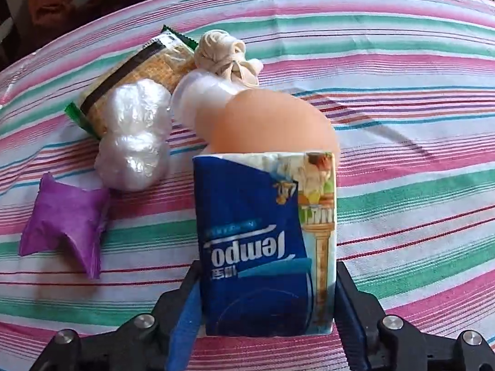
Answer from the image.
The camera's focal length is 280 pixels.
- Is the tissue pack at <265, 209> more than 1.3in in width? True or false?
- true
